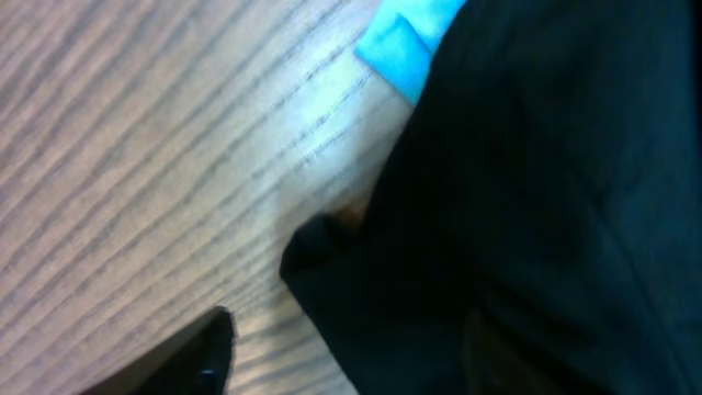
I'd like the distance from the camera to the black fabric near column 532, row 228. No need to be exact.
~98 millimeters
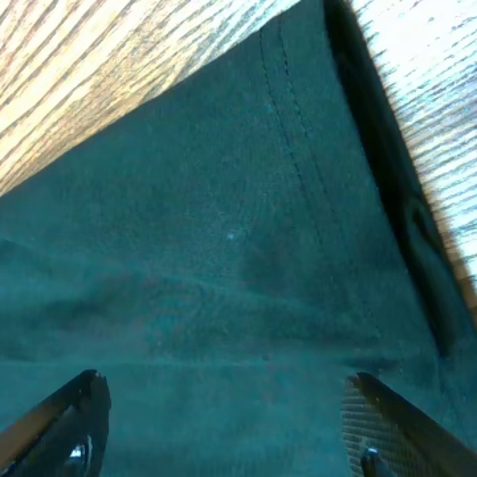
I'd like the distance from the camera to the black fabric near column 188, row 265. No need to be exact.
~171 millimeters
